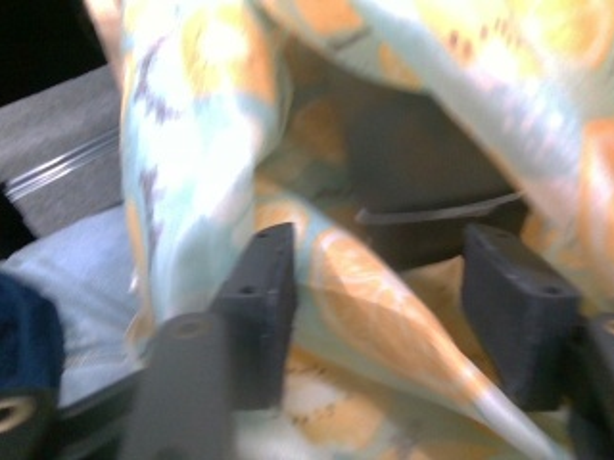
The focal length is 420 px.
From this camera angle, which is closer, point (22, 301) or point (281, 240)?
point (281, 240)

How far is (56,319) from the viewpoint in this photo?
288 mm

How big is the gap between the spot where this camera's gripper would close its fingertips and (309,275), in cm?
2.6

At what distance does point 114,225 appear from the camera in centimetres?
35.9

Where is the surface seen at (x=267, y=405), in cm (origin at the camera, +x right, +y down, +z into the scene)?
(-0.7, 3.2, 7.7)

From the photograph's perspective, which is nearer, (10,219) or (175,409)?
(175,409)

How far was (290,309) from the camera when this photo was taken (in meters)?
0.086

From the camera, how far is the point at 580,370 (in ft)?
0.202

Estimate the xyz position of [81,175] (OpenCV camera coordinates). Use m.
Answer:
(-0.677, -0.166, 1.318)

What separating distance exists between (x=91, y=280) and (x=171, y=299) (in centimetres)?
25.5

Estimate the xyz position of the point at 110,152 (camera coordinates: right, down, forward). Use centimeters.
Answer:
(-60.7, -24.2, 135.0)

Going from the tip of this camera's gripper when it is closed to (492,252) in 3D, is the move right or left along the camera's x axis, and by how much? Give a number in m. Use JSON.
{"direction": "right", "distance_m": 0.020}

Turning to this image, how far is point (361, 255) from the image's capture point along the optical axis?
0.299ft

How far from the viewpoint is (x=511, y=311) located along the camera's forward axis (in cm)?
7.4

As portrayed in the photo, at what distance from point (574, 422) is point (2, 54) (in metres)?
1.636

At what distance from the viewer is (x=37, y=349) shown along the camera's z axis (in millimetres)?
264

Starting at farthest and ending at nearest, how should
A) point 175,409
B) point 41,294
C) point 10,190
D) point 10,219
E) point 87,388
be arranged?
point 10,190 > point 10,219 > point 41,294 > point 87,388 > point 175,409

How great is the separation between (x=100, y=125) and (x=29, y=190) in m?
0.295

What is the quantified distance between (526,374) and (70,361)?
27.8cm

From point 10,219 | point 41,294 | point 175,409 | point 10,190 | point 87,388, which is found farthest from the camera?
point 10,190

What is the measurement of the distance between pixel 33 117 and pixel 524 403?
181.7 cm

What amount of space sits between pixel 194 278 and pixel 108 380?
20.8cm

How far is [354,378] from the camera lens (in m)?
0.094

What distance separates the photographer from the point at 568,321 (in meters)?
0.066

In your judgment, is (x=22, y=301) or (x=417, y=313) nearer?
(x=417, y=313)

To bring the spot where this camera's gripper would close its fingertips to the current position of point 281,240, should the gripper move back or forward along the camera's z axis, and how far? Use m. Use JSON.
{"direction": "back", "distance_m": 0.023}

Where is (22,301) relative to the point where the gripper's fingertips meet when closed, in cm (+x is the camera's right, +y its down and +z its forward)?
(-20.4, 4.1, 17.7)
